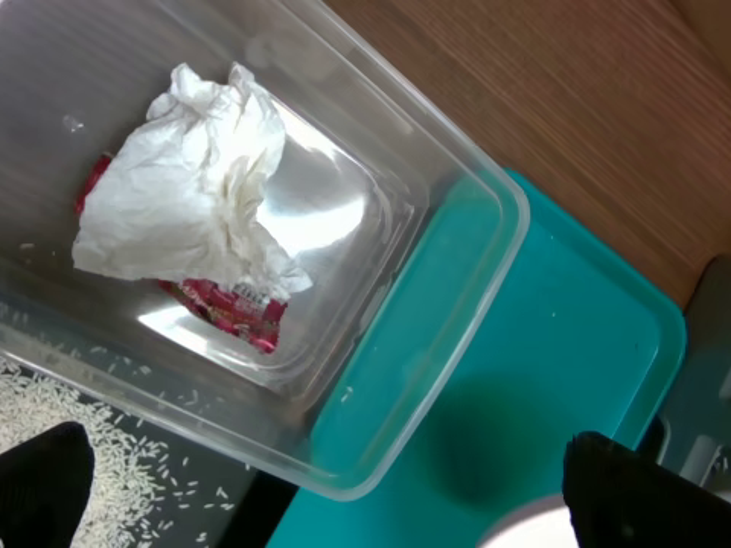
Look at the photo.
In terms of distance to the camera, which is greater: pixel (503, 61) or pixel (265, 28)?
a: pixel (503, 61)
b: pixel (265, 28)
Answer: a
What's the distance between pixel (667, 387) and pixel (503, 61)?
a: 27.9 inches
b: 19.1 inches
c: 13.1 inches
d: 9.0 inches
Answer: c
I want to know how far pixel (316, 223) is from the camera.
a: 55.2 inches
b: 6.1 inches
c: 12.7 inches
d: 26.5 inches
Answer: c
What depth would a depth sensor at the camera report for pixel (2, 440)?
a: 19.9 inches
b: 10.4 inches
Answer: b
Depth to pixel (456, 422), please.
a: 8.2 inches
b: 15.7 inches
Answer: b
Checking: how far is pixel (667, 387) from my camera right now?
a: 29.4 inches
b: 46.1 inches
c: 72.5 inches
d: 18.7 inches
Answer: d
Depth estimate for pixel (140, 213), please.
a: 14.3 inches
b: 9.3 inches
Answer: b
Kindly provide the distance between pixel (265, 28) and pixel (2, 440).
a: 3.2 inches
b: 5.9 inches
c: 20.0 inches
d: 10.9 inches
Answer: d
